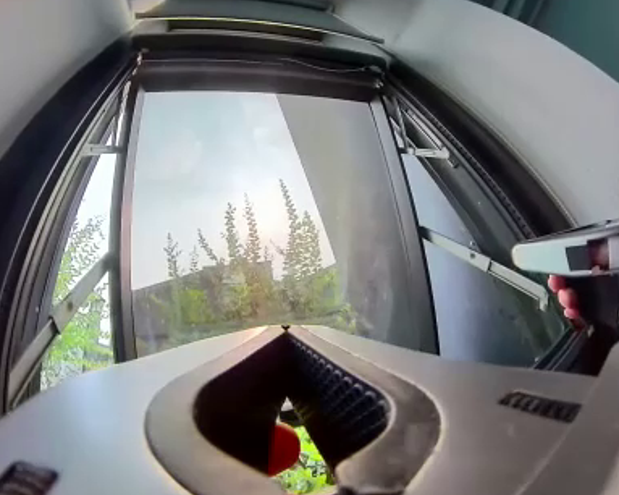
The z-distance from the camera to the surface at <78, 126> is 22 cm.
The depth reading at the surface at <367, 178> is 61 cm.
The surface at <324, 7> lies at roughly 83 cm from the camera.
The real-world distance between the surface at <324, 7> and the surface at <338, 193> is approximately 103 cm.
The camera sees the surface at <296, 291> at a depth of 51 cm.
